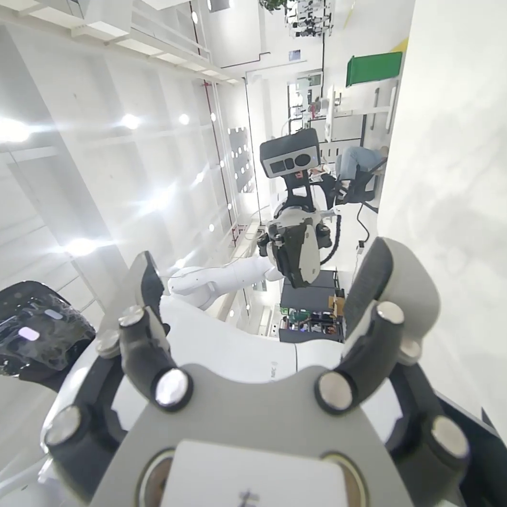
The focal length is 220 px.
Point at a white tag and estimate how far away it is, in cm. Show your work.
Location: (208, 474)
Edges: (169, 473), (343, 473)
Size in pixels = 343 - 169 = 174 px
Physical size ~ 3.6 cm
Distance = focal length * physical size / size in pixels = 220 * 3.6 / 174 = 4.6 cm
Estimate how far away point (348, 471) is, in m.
0.04
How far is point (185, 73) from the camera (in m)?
5.49
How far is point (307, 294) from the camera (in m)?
4.84
